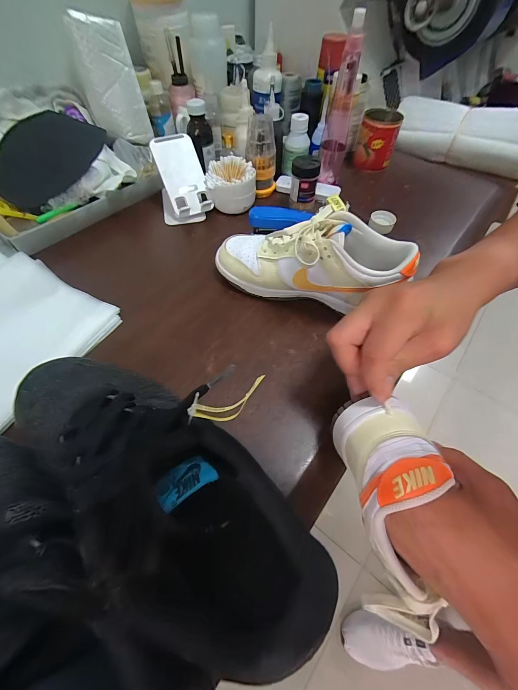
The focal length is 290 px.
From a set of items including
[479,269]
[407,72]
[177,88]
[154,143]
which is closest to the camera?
[479,269]

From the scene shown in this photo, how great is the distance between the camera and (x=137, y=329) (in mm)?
358

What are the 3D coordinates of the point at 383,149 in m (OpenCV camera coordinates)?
(0.240, -0.379, 0.562)

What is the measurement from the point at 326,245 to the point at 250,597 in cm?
28.3

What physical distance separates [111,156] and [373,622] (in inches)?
47.53

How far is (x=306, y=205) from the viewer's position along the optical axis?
0.502 meters

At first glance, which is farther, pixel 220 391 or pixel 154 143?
pixel 154 143

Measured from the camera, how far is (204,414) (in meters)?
0.164

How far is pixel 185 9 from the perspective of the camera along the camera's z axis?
0.514 metres

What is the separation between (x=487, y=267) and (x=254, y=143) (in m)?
0.399

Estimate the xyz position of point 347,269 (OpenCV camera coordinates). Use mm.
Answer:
(92, -79, 301)

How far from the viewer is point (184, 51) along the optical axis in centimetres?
49.9

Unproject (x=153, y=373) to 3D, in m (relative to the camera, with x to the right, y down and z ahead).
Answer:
(-0.118, 0.032, 0.315)

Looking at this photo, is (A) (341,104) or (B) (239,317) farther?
(A) (341,104)

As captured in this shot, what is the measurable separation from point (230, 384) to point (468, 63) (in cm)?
159.9

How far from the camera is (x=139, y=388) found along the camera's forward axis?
0.775 feet

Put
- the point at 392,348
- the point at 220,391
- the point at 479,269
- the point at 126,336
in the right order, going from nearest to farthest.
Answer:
the point at 392,348
the point at 479,269
the point at 220,391
the point at 126,336

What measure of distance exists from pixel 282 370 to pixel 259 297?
110 millimetres

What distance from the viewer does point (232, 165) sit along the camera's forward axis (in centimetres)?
47.7

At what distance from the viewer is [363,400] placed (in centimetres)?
24.3

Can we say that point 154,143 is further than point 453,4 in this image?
No

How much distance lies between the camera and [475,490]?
191mm

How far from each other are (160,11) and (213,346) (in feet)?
2.072
